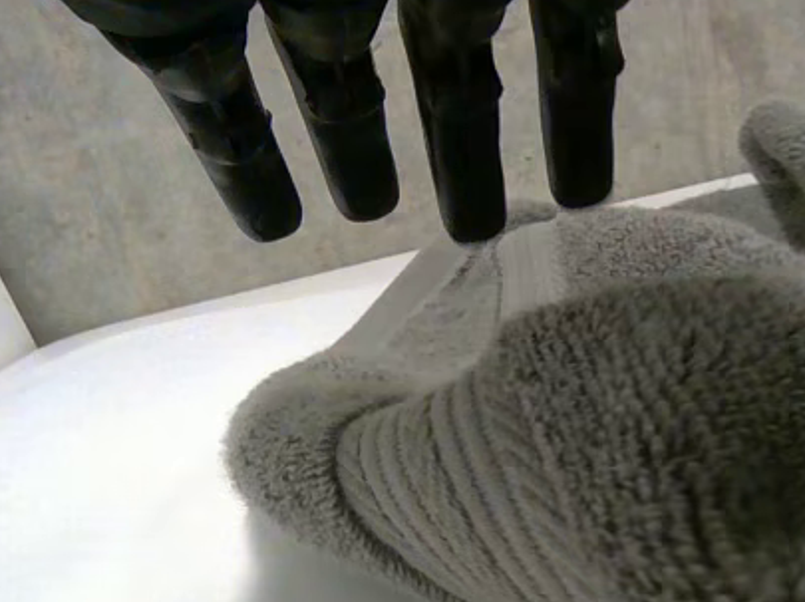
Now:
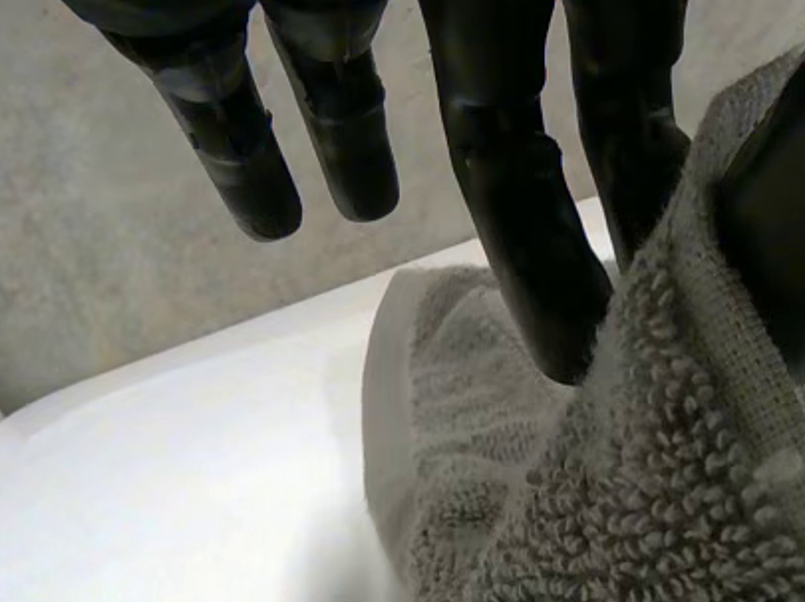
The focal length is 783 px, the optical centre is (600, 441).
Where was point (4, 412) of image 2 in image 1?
[39, 343]
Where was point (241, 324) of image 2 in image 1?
[281, 284]
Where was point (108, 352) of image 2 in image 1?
[147, 296]
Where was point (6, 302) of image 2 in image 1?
[55, 235]
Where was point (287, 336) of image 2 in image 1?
[318, 300]
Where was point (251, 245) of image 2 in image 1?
hidden
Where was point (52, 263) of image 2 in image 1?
[103, 200]
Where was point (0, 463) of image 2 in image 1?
[13, 393]
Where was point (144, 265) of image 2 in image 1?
[192, 212]
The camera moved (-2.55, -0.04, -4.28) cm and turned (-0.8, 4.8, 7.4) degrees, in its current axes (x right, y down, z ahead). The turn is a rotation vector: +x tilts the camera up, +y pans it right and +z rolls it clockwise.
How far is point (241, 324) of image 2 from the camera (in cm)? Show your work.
In image 1: (281, 284)
Lens distortion: small
Without the rotation = (281, 284) rotated by (0.8, -4.8, -7.4) degrees = (181, 315)
Shift in x = 181 - 241 = -60 px
Pixels from centre = 181 - 600 = -419 px
Depth = (focal length * move right - pixels from centre * move ahead) / shift = (783 * (-2.55) - (-419) * (-4.28)) / (-60) = (-1996.65 - 1793.32) / (-60) = -3789.97 / (-60) = 63.2 cm
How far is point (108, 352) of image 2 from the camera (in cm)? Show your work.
In image 1: (147, 296)
Lens distortion: small
Without the rotation = (147, 296) rotated by (0.8, -4.8, -7.4) degrees = (37, 344)
Shift in x = 37 - 108 = -71 px
Pixels from centre = 37 - 600 = -563 px
Depth = (focal length * move right - pixels from centre * move ahead) / shift = (783 * (-2.55) - (-563) * (-4.28)) / (-71) = (-1996.65 - 2409.64) / (-71) = -4406.29 / (-71) = 62.1 cm
